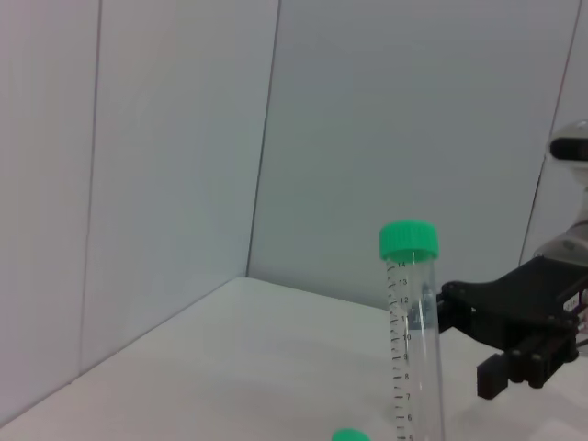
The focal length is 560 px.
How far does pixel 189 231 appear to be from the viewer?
0.657 meters

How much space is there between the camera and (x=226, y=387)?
1.761 ft

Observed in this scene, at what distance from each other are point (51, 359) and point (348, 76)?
49.9cm

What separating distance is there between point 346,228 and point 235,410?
0.356m

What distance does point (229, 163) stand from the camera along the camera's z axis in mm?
714

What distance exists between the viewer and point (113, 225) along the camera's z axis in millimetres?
514

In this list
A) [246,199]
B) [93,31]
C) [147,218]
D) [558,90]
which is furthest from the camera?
[246,199]

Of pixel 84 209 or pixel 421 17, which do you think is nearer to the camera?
pixel 84 209

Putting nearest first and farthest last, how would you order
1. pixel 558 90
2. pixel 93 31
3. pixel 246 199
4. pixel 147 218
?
pixel 93 31 → pixel 147 218 → pixel 558 90 → pixel 246 199

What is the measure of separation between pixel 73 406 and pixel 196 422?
0.104 m

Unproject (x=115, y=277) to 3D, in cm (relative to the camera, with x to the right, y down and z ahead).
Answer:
(-16.4, 5.2, 53.6)

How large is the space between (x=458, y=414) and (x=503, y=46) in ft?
1.421

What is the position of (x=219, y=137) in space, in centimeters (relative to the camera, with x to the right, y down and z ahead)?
(-8.2, -10.3, 67.0)

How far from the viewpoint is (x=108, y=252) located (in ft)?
1.695

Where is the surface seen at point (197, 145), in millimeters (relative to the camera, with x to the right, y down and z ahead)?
(-102, -87, 626)

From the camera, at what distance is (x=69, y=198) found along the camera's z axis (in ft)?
1.479

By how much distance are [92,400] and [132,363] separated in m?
0.072

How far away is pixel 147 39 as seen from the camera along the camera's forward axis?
1.638 feet

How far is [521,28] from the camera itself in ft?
2.211

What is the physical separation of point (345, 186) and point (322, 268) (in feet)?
0.419

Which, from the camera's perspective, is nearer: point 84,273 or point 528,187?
point 84,273

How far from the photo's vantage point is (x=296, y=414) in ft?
1.666

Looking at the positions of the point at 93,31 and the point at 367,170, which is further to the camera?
the point at 367,170
